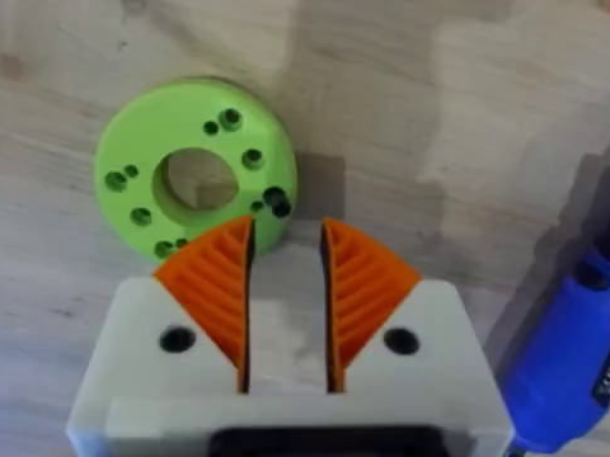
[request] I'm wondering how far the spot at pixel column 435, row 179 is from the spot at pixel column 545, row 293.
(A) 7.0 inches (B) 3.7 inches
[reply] B
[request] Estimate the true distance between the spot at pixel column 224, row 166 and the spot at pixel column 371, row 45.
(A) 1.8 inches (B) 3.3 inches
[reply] B
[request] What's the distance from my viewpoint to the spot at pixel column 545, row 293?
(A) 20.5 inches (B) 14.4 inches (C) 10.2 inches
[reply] C
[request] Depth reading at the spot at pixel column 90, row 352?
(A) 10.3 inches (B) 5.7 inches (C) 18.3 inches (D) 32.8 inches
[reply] A
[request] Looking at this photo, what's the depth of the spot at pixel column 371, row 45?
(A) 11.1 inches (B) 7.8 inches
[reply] B
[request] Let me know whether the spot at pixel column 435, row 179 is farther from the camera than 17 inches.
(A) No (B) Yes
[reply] A
